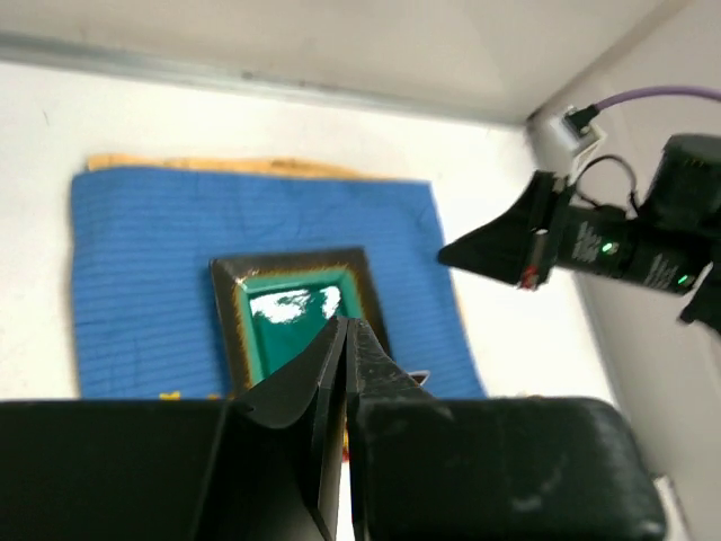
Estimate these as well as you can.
Query: Of the two, the point at 266,388 and the point at 481,35, which one is farther back?
Result: Looks like the point at 481,35.
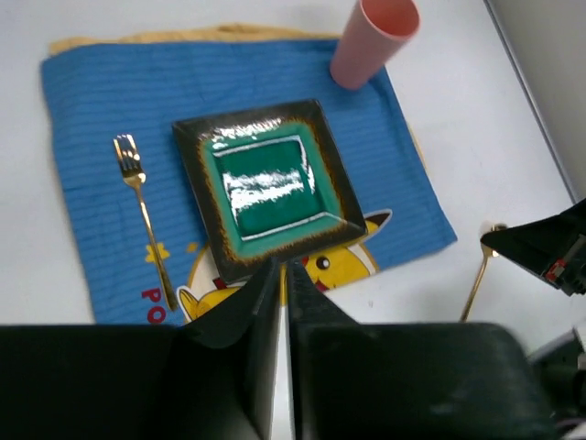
Query: Of the two, the point at 6,268 and the point at 478,38, which one is farther back?
Result: Looks like the point at 478,38.
